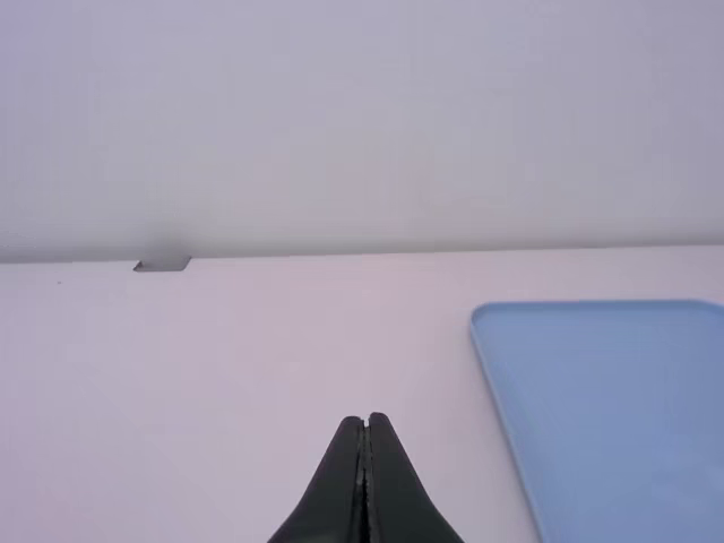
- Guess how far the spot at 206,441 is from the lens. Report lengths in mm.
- 332 mm
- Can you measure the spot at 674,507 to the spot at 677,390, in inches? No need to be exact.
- 5 in
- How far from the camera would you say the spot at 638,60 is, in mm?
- 499 mm
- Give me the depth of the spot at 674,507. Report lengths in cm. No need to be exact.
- 28 cm
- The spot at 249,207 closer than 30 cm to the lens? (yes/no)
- No
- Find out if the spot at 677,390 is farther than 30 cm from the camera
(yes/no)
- Yes
